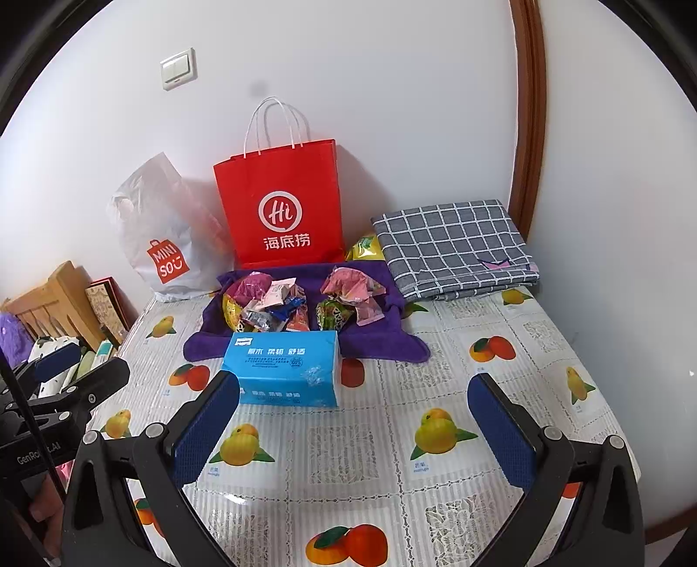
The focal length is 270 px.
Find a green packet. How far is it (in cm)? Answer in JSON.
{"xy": [332, 313], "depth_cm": 40.0}
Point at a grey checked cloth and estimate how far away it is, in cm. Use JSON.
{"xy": [451, 251], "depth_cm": 53.1}
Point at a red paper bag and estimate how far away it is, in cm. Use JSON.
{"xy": [279, 196], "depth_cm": 45.1}
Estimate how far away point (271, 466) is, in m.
0.256
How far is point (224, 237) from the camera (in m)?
0.533
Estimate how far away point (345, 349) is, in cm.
38.1
